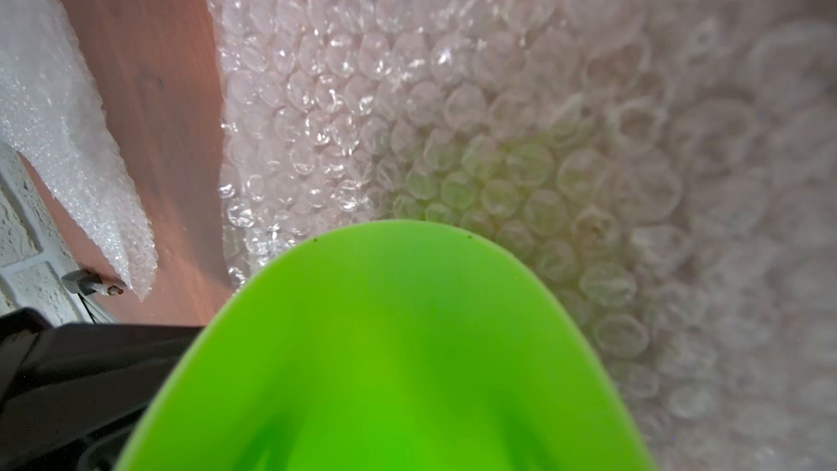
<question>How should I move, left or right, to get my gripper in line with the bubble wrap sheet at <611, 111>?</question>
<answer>From what I can see, right.</answer>
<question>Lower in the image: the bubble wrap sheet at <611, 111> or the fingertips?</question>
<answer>In the image, the fingertips appear lower than the bubble wrap sheet at <611, 111>.</answer>
